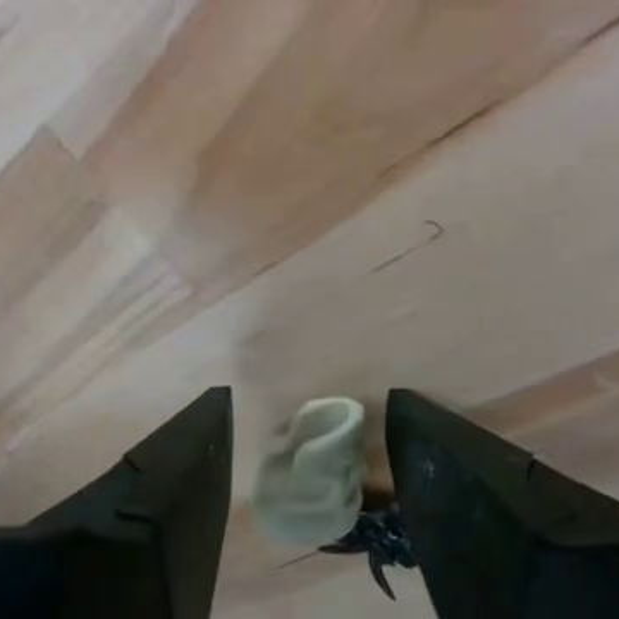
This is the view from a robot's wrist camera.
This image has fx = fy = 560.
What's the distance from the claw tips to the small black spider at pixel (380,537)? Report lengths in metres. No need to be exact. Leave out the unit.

0.04

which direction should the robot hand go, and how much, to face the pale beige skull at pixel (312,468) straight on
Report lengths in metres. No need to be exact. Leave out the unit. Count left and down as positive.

(0.00, 0.01)

